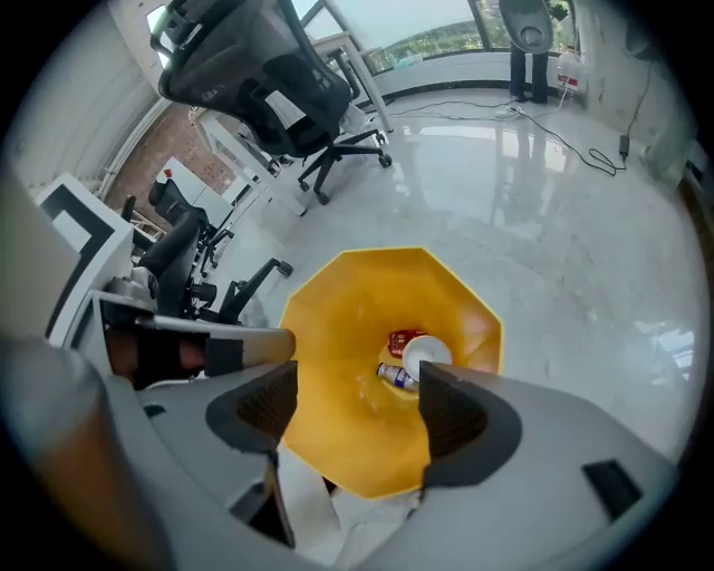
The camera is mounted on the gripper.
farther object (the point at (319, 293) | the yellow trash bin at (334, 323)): The yellow trash bin at (334, 323)
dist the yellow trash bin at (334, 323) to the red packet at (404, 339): 188 millimeters
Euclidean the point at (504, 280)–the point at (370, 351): 356 millimeters
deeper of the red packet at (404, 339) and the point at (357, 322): The red packet at (404, 339)
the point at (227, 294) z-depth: 755 millimeters
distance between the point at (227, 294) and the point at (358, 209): 787 millimeters
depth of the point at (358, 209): 692 millimeters
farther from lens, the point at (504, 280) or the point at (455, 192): The point at (455, 192)
